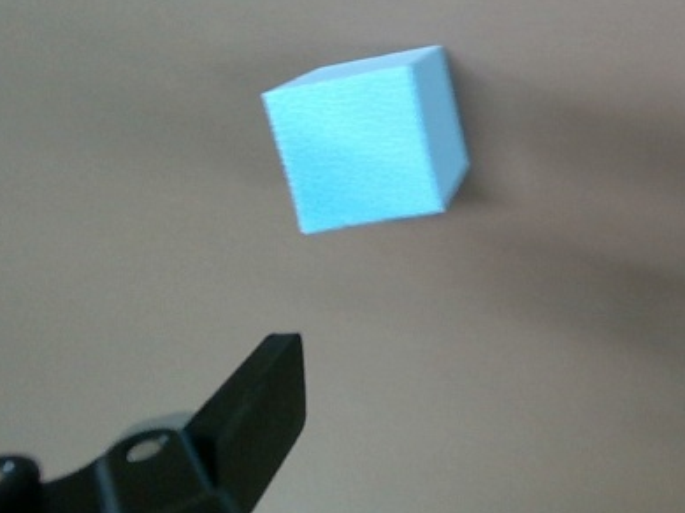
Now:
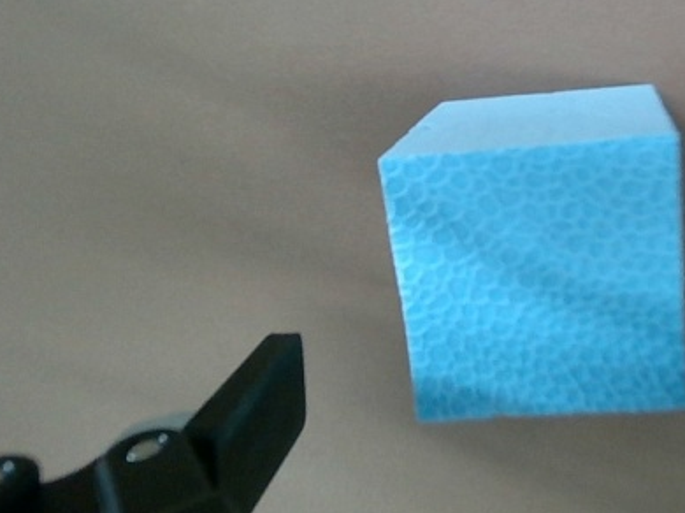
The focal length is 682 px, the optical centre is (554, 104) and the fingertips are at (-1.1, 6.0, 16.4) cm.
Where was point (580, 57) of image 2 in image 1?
[401, 33]
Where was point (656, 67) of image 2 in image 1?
[447, 36]
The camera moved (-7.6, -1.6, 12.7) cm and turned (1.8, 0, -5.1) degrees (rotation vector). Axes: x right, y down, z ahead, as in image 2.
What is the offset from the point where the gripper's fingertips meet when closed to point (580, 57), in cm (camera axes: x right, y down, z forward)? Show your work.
Match in image 1: (401, 33)
Lens distortion: small
Without the rotation = (401, 33) rotated by (-1.8, 0, 5.1) degrees = (407, 41)
Disparity in x = 407 - 580 = -173 px
Pixels from centre = 407 - 554 = -147 px
Depth = (focal length * move right - pixels from centre * move ahead) / disparity = (682 * (-7.6) - (-147) * 12.7) / (-173) = (-5183.2 - (-1866.9)) / (-173) = -3316.3 / (-173) = 19.2 cm
Right of the camera = (x - centre x) * depth / focal length = (580 - 554) * 19.2 / 682 = 0.7 cm
Down from the camera = (y - centre y) * depth / focal length = (57 - 104) * 19.2 / 682 = -1.3 cm
Offset = (right, down, depth) - fingertips = (0.7, -1.3, 19.2) - (-1.1, 6.0, 16.4) = (1.8, -7.3, 2.8) cm
Would the fingertips close on that exact spot? no
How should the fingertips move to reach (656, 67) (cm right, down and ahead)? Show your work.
Match in image 1: (447, 36)
Lens distortion: small
Without the rotation = (447, 36) rotated by (-1.8, 0, 5.1) degrees = (453, 48)
Disparity in x = 453 - 656 = -203 px
Pixels from centre = 453 - 554 = -101 px
Depth = (focal length * move right - pixels from centre * move ahead) / disparity = (682 * (-7.6) - (-101) * 12.7) / (-203) = (-5183.2 - (-1282.7)) / (-203) = -3900.5 / (-203) = 19.2 cm
Right of the camera = (x - centre x) * depth / focal length = (656 - 554) * 19.2 / 682 = 2.9 cm
Down from the camera = (y - centre y) * depth / focal length = (67 - 104) * 19.2 / 682 = -1.0 cm
Offset = (right, down, depth) - fingertips = (2.9, -1.0, 19.2) - (-1.1, 6.0, 16.4) = (4.0, -7.0, 2.8) cm
Would the fingertips close on that exact spot? no
